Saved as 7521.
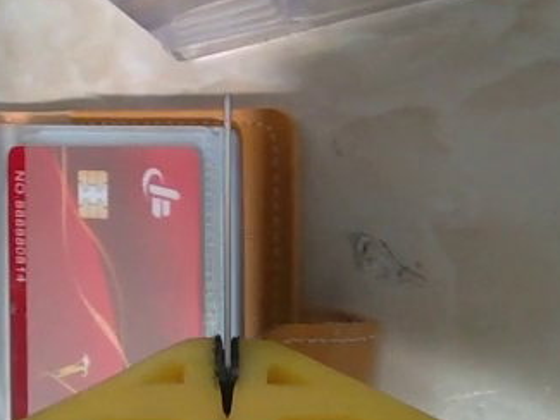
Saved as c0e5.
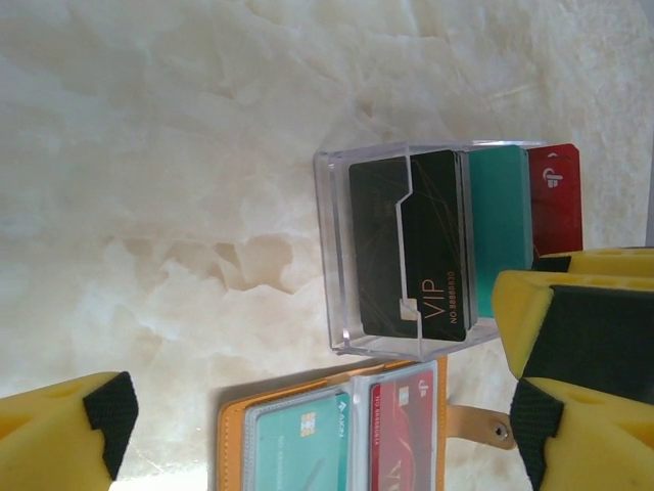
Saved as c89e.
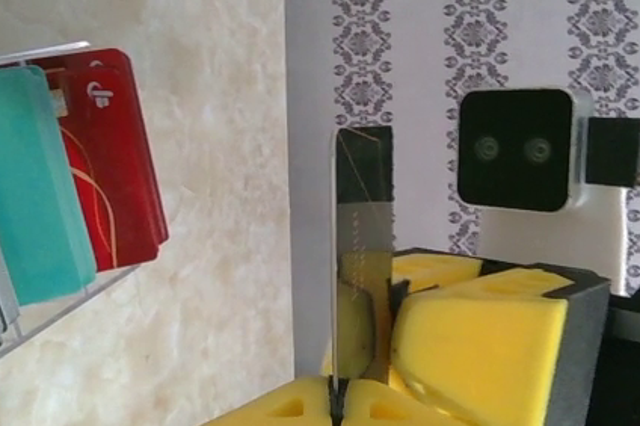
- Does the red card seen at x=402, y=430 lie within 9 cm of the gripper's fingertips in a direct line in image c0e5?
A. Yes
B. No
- B.
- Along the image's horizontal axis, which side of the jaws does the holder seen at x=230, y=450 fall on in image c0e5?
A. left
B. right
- A.
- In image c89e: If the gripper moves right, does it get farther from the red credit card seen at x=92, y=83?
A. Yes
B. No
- A.
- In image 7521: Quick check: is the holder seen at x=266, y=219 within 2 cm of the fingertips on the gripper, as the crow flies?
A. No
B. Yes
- A.
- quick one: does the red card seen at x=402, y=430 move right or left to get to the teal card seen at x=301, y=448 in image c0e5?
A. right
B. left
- B.
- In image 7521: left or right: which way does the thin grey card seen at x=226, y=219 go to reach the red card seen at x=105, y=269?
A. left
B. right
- A.
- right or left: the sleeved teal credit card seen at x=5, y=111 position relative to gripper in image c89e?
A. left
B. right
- A.
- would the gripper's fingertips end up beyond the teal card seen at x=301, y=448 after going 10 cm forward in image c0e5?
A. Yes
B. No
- A.
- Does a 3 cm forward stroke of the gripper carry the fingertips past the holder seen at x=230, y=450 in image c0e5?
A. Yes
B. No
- B.
